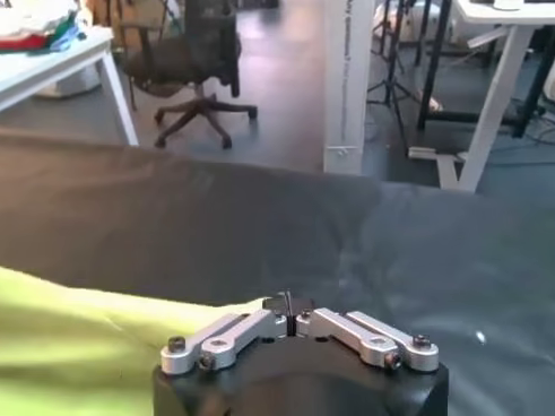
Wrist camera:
(1) Between the shirt located at (x=18, y=327) and the surface at (x=12, y=94), what's the distance?
Solution: Somewhere around 0.819m.
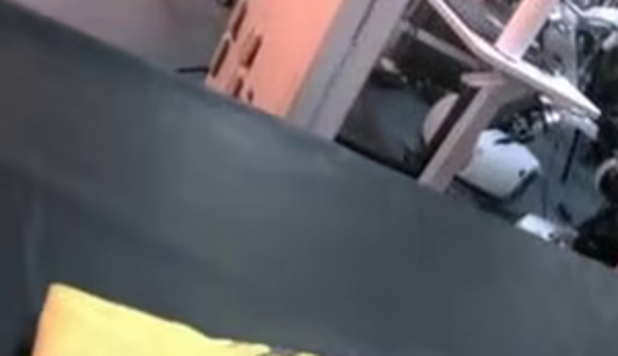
(2) Between the surface at (x=429, y=243) and the surface at (x=460, y=243), what's the distance?
Solution: Somewhere around 0.045m.
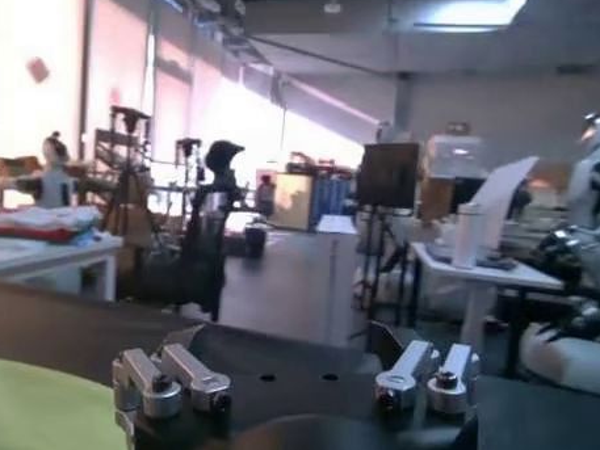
(3) Between the surface at (x=535, y=99) and the surface at (x=97, y=47), what's the distance?
Solution: Somewhere around 5.948m.
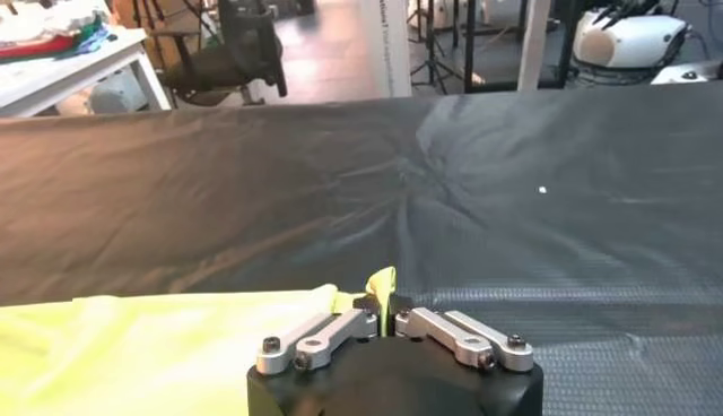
(4) Between the surface at (x=616, y=33) and the surface at (x=652, y=247), what's the distance?
Solution: Somewhere around 2.467m.
